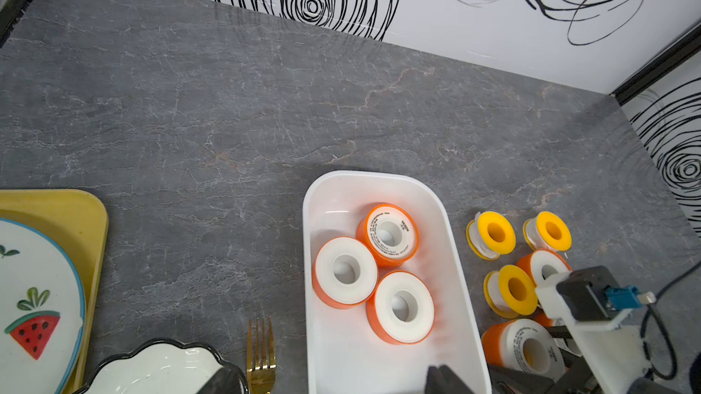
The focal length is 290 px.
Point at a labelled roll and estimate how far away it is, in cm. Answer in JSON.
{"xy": [401, 304], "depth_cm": 32.1}
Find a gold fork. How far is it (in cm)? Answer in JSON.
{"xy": [262, 365], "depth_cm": 27.3}
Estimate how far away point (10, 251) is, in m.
0.253
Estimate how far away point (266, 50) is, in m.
0.455
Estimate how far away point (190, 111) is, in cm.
37.5
